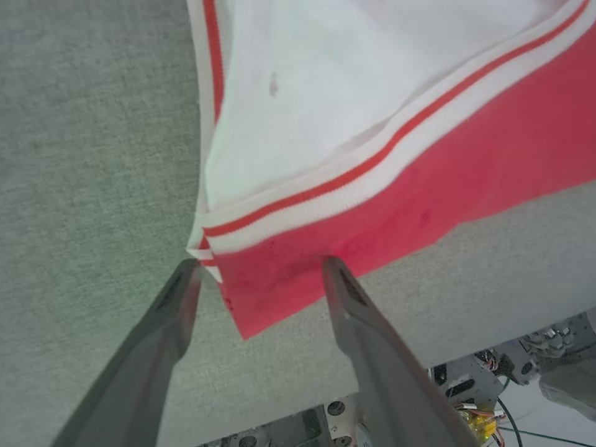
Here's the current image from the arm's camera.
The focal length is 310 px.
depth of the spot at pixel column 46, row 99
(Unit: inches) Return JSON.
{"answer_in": 3.3}
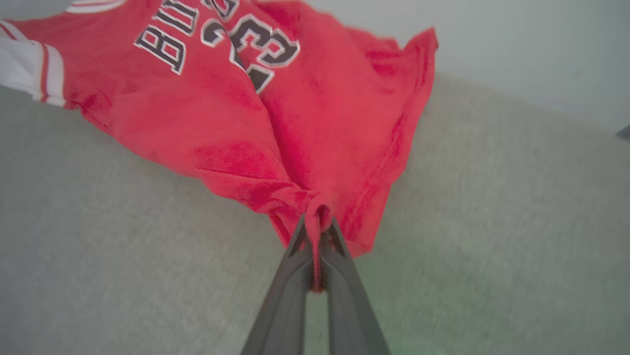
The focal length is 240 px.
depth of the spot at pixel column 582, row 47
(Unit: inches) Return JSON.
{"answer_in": 10.5}
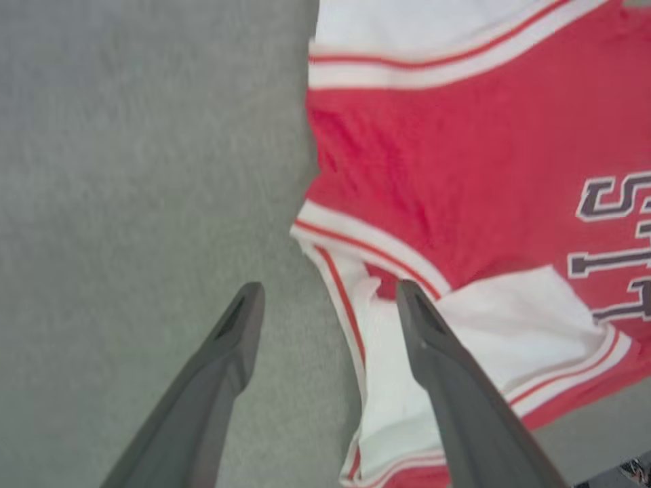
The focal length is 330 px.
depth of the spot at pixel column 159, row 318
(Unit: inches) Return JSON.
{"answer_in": 6.7}
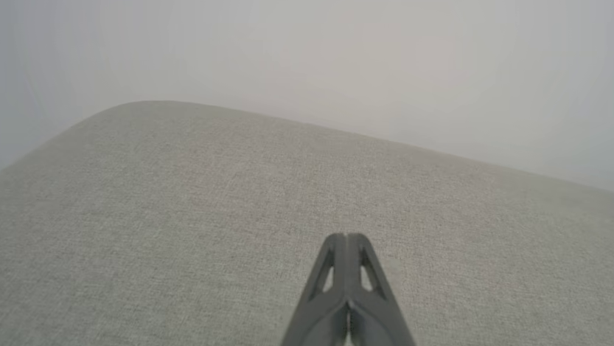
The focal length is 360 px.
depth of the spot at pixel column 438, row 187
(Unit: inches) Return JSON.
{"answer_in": 13.9}
